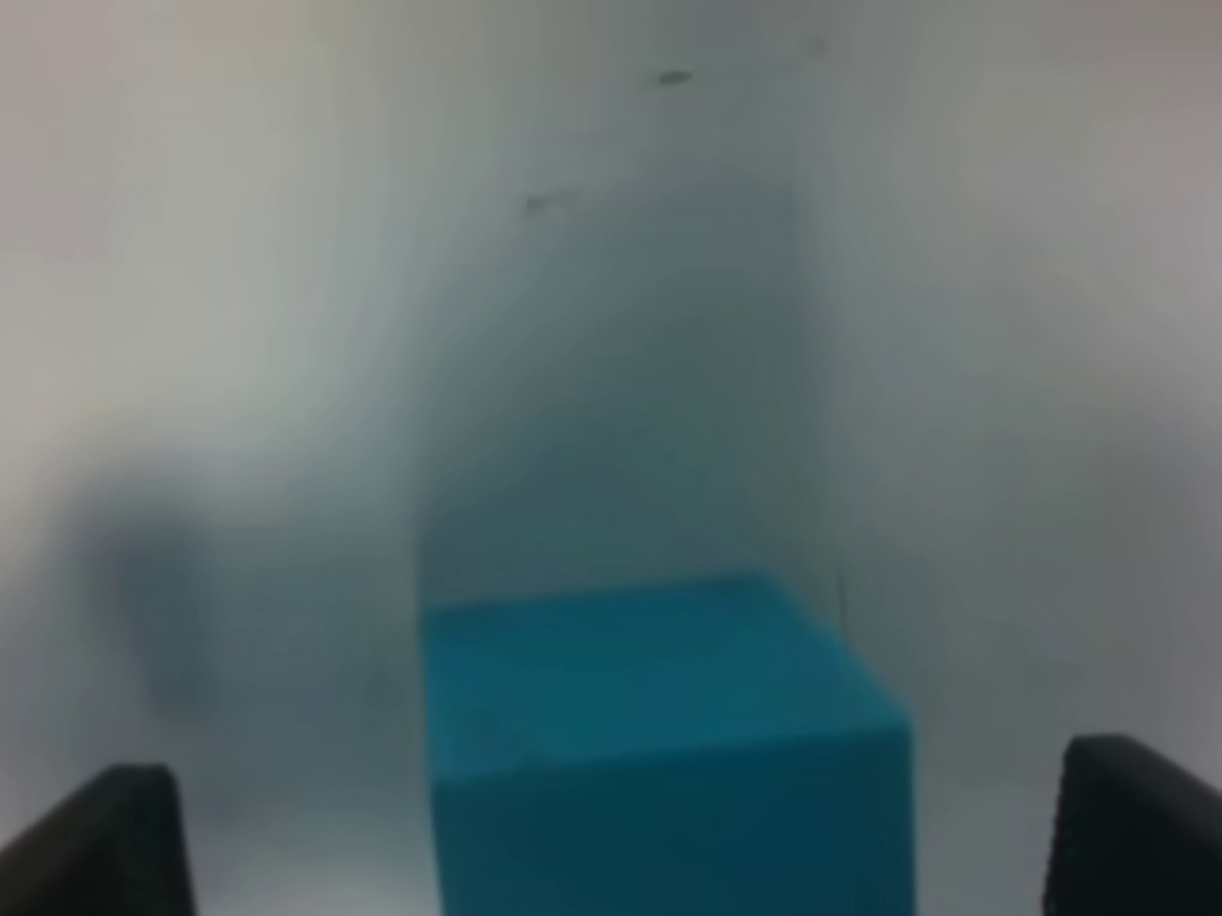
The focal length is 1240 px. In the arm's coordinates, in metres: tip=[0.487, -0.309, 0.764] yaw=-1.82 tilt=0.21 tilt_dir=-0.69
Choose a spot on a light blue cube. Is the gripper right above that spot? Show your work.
Light blue cube: at (673, 807)
Spot straight below the gripper: (604, 824)
Error right in the picture ≈ 0.003 m
Error up in the picture ≈ 0.012 m
Picture right, in the arm's axes = (cos(yaw), sin(yaw)) = (cos(-1.82), sin(-1.82)) = (-0.247, -0.969)
Picture up, in the arm's axes = (-sin(yaw), cos(yaw)) = (0.969, -0.247)
Move = error right × picture right + error up × picture up = 0.003 × (-0.247, -0.969) + 0.012 × (0.969, -0.247) = (0.011, -0.006) m
New position = tip + move = (0.487, -0.309) + (0.011, -0.006) = (0.498, -0.315) m
Length of the move = √(0.011² + (-0.006)²) = 0.013 m
Lined up (within 0.02 m)? 0.013 < 0.02, so yes
